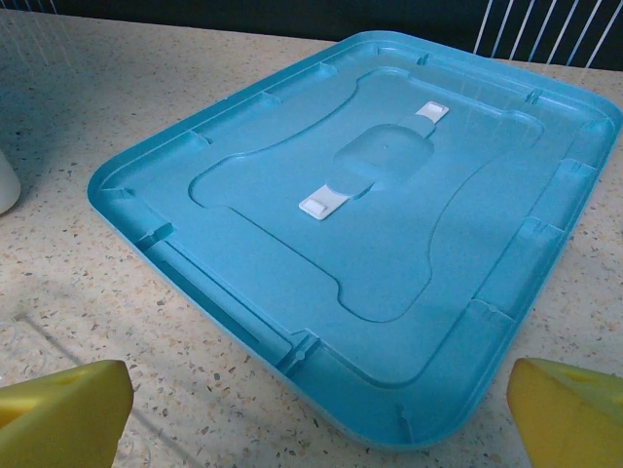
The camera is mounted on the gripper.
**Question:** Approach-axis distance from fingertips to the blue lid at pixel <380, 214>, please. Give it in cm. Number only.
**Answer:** 14.2

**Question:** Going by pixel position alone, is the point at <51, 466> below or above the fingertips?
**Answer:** below

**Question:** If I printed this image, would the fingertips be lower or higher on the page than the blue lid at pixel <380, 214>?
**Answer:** lower

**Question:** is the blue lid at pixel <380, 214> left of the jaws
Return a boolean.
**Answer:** false

